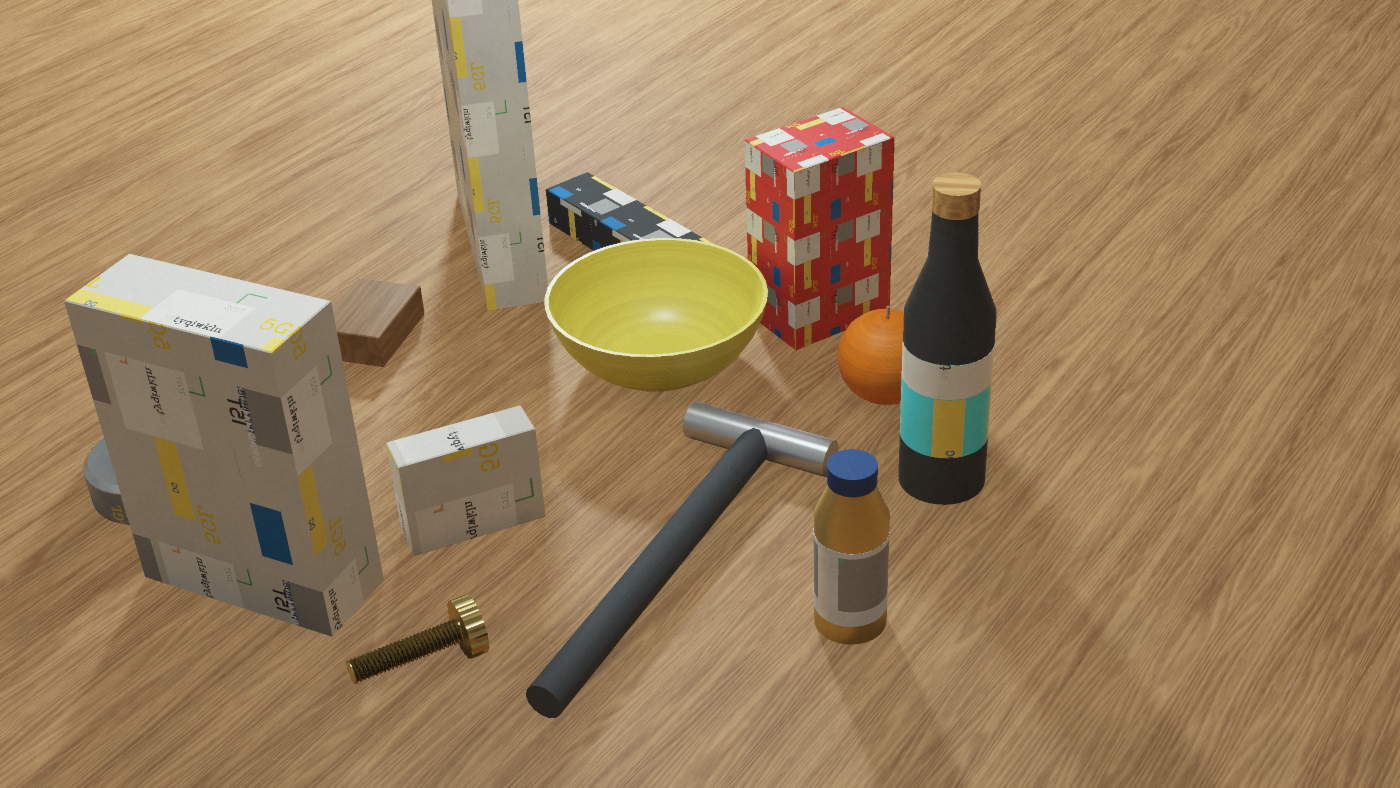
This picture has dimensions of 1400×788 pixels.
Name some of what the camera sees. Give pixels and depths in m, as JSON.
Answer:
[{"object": "block", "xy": [376, 320], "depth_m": 1.357}]

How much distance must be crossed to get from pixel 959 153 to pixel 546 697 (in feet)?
2.550

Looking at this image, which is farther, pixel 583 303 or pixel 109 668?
pixel 583 303

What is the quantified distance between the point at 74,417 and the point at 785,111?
0.732m

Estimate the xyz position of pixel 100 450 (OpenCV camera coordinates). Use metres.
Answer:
(-0.420, 0.040, 1.219)

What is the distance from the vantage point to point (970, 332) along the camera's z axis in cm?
111.0

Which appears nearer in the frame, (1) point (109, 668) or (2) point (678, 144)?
(1) point (109, 668)

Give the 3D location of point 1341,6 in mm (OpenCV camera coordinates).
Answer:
(679, -410, 1844)

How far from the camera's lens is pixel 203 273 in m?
1.053

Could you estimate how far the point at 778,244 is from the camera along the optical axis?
131.5cm

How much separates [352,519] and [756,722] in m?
0.285

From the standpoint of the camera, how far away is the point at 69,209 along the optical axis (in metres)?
1.585

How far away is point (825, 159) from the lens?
4.176 feet

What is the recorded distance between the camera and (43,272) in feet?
4.900

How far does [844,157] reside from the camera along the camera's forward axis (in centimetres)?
128.1

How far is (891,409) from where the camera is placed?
50.48 inches

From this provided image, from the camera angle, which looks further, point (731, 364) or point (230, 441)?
point (731, 364)

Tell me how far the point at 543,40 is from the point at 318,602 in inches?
36.15
